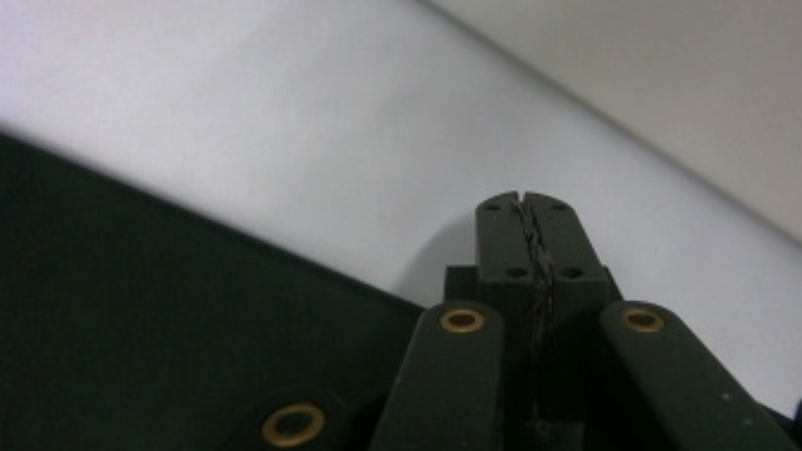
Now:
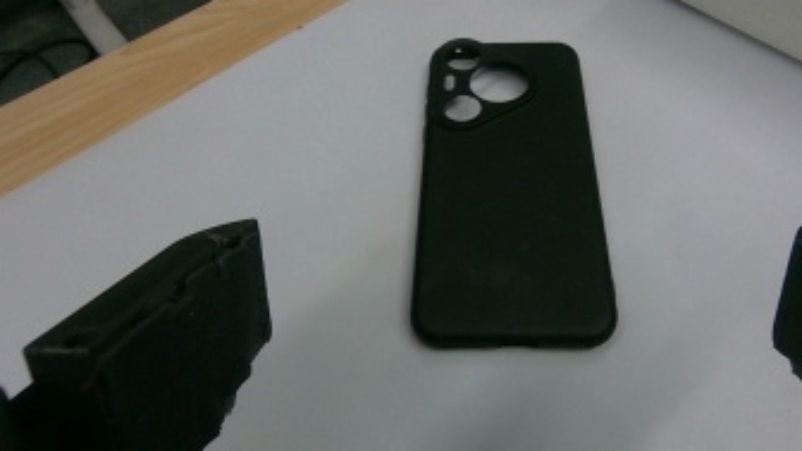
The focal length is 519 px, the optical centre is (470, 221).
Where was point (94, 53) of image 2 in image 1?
out of view
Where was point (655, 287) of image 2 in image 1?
out of view
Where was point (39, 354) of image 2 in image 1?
on the gripper
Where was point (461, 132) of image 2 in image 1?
out of view
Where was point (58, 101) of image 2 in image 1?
out of view
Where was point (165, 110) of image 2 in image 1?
out of view
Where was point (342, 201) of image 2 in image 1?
out of view
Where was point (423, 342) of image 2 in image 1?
out of view
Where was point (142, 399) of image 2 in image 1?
on the gripper
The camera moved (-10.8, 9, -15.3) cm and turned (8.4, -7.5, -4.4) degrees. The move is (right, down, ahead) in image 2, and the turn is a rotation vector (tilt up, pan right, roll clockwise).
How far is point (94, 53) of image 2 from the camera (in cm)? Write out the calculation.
In image 1: out of view, so can't triangulate
Estimated depth ~ 124.7 cm
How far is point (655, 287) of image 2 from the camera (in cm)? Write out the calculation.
In image 1: out of view, so can't triangulate
Estimated depth ~ 20.4 cm
